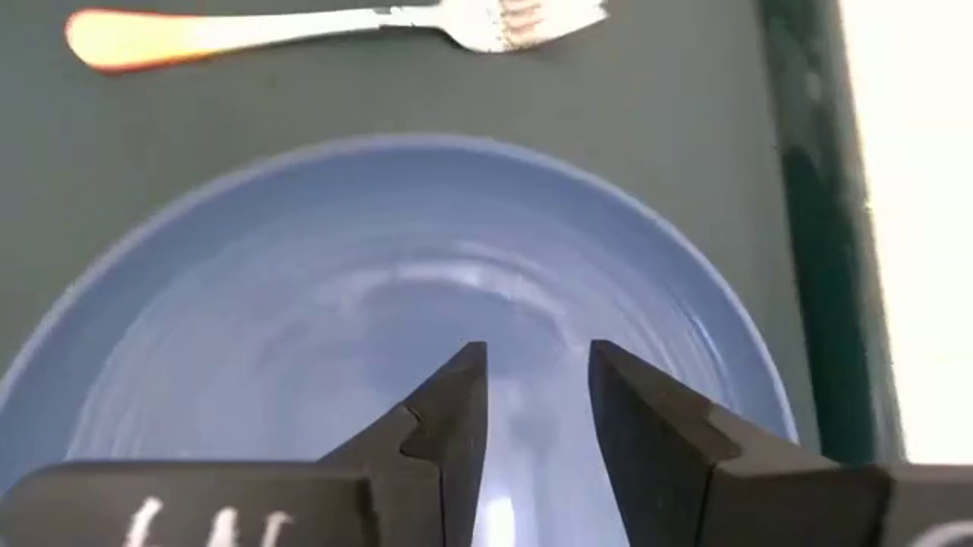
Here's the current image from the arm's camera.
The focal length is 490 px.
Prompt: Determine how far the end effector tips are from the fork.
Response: 0.166 m

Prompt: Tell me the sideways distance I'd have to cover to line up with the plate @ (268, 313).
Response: 0.081 m left

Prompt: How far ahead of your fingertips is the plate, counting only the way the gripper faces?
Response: 0.045 m

